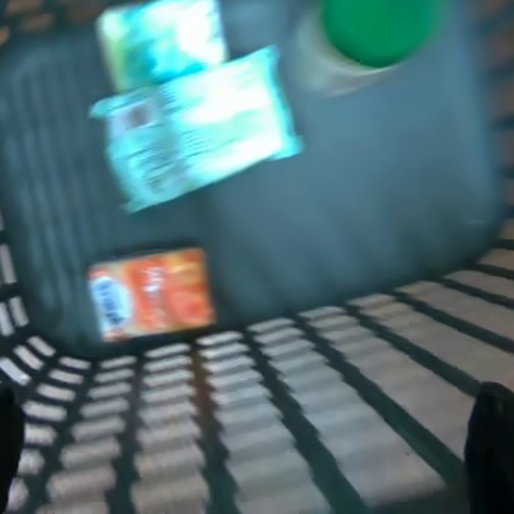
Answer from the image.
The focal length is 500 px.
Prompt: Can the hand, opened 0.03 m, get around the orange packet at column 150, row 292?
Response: No.

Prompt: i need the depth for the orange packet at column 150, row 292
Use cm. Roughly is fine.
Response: 33 cm.

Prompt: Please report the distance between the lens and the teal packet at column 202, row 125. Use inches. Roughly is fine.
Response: 13 in.

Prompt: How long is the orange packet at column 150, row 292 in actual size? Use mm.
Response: 76 mm.

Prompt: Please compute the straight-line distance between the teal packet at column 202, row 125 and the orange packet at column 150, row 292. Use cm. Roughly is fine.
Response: 12 cm.

